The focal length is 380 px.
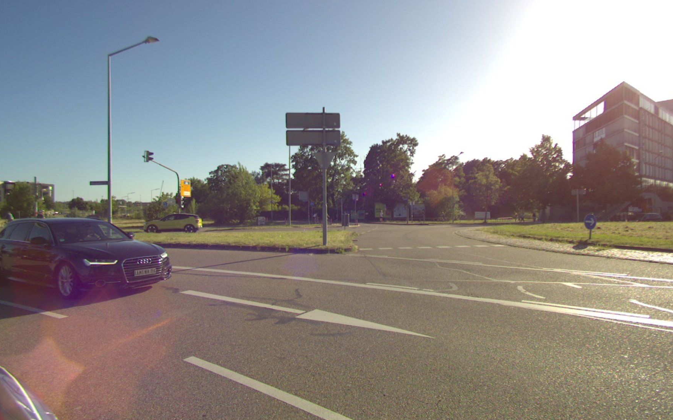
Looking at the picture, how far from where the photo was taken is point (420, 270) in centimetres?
905

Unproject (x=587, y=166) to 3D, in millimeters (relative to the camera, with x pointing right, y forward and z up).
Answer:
(37743, 58153, 6356)

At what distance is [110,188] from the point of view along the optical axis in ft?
64.9

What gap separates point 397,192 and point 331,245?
5709 centimetres

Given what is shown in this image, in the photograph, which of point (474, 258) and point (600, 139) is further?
point (600, 139)

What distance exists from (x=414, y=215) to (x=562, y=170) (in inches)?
1025

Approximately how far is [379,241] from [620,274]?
1138 centimetres

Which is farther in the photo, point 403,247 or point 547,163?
point 547,163

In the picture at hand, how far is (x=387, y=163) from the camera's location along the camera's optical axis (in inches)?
2675

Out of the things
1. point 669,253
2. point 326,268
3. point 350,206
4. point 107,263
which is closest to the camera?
point 107,263

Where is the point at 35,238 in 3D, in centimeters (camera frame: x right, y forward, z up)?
(-620, 770, -58)

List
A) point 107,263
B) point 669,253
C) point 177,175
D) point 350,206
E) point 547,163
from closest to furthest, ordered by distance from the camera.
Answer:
1. point 107,263
2. point 669,253
3. point 177,175
4. point 547,163
5. point 350,206

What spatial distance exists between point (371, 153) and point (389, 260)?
208ft

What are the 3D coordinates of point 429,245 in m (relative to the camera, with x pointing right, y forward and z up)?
(3.74, 15.41, -1.40)

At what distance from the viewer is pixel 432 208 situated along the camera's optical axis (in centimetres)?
7590

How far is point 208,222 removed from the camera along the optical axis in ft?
95.2

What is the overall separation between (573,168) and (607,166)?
4.38 meters

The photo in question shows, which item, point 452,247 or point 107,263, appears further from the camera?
point 452,247

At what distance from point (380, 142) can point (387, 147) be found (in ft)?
20.8

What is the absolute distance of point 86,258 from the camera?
7.34m

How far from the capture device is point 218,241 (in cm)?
1586

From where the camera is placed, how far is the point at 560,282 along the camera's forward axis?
7.31m

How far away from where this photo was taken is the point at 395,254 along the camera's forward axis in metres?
12.4
